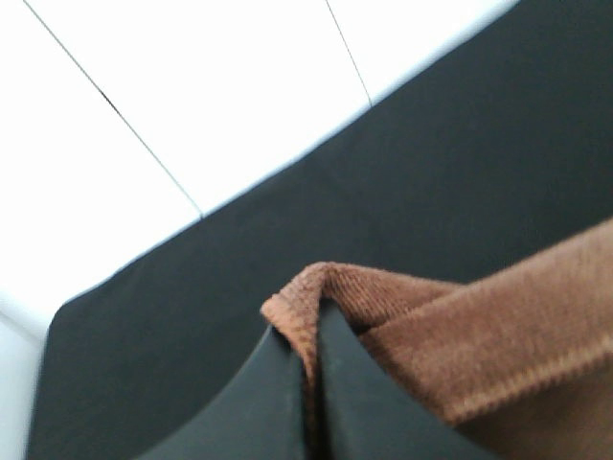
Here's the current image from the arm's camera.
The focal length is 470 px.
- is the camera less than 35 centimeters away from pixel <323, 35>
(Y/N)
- N
